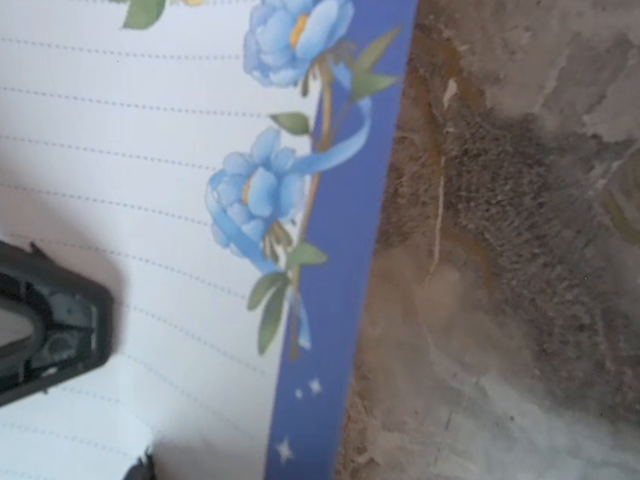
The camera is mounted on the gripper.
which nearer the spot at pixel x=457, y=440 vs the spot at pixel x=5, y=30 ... the spot at pixel x=5, y=30
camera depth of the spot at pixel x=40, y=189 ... 9 centimetres
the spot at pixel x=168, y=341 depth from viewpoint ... 9 centimetres
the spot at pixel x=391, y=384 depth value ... 16 centimetres
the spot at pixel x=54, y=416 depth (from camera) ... 9 centimetres
